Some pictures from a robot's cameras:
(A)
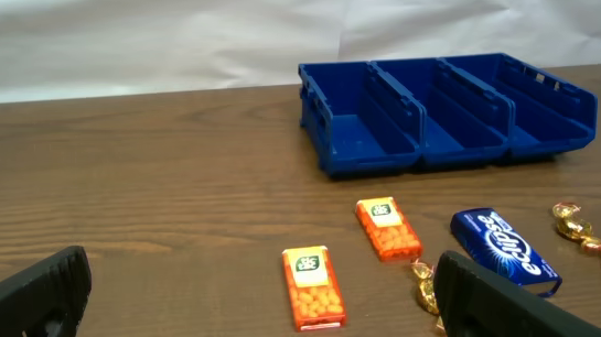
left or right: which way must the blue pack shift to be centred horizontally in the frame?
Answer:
Left.
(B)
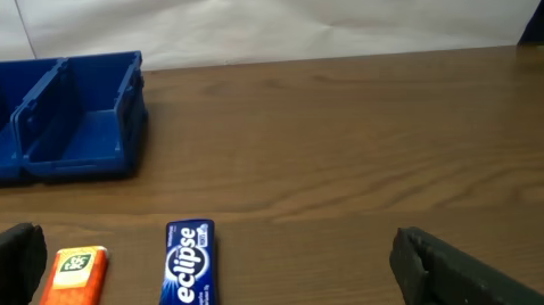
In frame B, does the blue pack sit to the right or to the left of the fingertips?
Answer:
Left.
